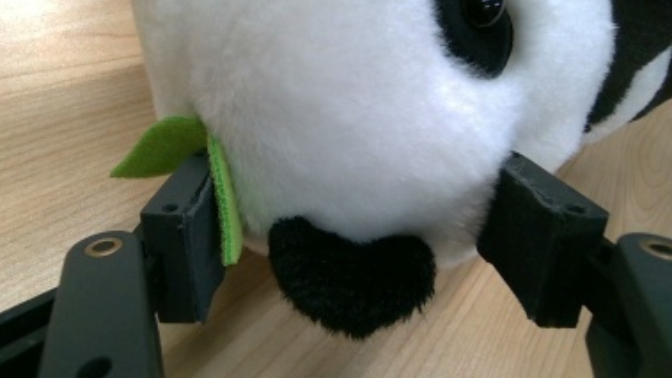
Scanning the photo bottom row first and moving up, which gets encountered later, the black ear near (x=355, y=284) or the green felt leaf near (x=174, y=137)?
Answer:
The green felt leaf
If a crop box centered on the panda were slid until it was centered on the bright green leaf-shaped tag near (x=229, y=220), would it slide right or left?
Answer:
Left
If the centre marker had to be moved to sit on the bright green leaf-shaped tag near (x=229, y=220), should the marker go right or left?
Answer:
Left
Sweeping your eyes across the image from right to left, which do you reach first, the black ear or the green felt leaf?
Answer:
The black ear
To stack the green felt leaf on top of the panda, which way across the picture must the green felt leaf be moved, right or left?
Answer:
Right
